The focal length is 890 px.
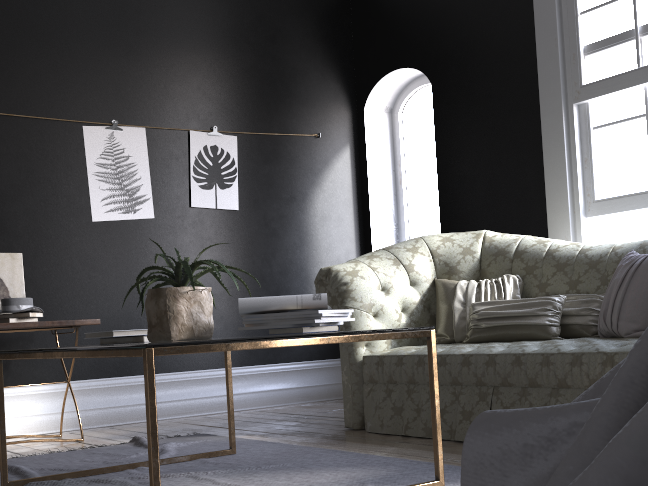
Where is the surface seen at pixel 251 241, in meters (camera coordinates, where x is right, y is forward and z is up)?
(-0.56, 6.84, 0.01)

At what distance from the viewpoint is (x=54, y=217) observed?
5.95 metres

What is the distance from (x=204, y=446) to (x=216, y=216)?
2.50 metres

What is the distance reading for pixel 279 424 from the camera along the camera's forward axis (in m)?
5.46

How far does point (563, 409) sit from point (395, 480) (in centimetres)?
266

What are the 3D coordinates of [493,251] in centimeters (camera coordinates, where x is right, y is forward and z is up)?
(102, 534, -5)

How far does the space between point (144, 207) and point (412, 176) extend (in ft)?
7.77

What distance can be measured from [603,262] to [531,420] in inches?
171

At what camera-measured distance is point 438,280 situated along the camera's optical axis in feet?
17.3

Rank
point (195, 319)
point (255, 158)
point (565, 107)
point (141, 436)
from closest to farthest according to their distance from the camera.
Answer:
point (195, 319) → point (141, 436) → point (565, 107) → point (255, 158)

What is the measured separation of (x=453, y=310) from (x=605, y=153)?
1482 millimetres

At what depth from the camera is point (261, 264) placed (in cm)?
686

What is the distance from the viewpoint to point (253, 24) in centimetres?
708

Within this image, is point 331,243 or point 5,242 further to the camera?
point 331,243

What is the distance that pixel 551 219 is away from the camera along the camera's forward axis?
574cm

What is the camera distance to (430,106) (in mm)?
7369

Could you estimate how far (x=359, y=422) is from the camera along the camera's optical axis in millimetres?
4895

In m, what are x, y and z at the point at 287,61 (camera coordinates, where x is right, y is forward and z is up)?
(-0.29, 7.23, 1.45)

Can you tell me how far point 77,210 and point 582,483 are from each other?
5854 mm

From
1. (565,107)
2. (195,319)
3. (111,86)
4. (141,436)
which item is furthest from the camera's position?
(111,86)

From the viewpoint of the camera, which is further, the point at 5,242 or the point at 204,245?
the point at 204,245

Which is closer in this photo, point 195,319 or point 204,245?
point 195,319

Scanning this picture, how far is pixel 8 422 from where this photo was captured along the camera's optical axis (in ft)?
18.3
